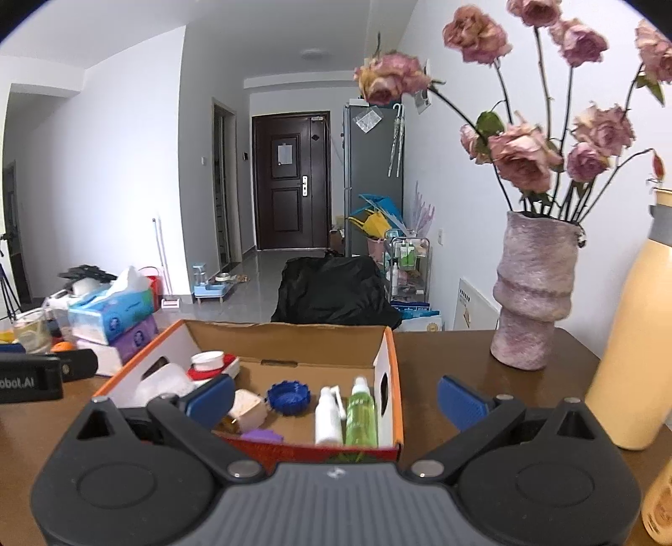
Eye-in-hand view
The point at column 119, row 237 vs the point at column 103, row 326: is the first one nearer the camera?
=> No
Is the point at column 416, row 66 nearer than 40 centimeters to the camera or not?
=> Yes
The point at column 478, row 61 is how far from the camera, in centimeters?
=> Around 24.8 centimeters.
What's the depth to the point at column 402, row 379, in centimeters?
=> 44.3 centimeters or so.
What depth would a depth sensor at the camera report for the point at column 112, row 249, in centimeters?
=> Roughly 251.4 centimeters from the viewpoint.
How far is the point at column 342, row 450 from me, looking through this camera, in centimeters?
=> Looks like 23.5 centimeters.
